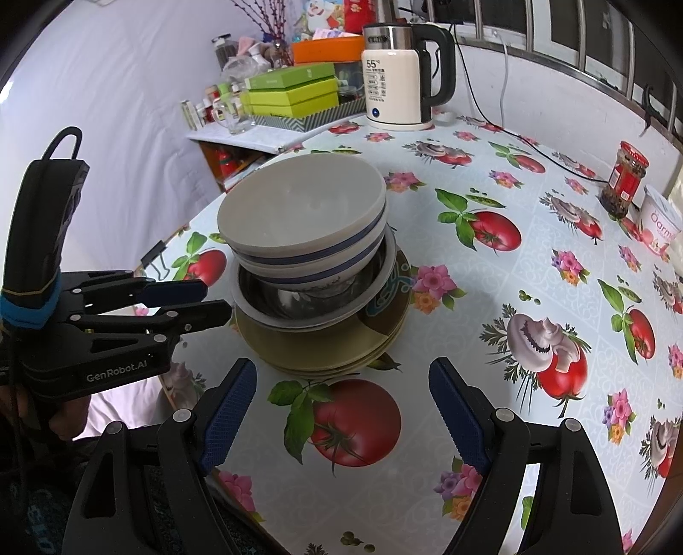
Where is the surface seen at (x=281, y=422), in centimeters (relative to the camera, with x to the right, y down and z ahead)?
(-4.6, 10.2, 18.1)

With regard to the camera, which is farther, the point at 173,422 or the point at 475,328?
the point at 475,328

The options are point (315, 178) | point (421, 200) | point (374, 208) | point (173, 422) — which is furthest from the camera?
point (421, 200)

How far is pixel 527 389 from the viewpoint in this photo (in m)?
0.161

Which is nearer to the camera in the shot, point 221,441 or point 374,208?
point 221,441

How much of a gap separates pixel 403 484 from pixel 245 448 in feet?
0.399

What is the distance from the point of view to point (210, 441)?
2.55 inches

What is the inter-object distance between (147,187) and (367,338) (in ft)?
3.782

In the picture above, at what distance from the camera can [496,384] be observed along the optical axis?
6.73 inches

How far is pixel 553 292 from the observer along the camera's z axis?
204 millimetres

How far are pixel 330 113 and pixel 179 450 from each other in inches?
25.61

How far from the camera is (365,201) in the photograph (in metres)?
0.154

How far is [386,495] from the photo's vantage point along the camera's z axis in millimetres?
139

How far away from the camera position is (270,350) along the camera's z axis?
183mm

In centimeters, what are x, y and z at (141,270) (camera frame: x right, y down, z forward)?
(-31.4, -3.2, 32.6)

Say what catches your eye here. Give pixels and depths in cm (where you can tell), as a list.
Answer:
- slick tomato-print tablecloth [491, 299]: 21.3 cm
- red-lidded jar [626, 184]

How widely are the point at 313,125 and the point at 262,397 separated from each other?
1.836 feet

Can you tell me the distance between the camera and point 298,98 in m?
0.477
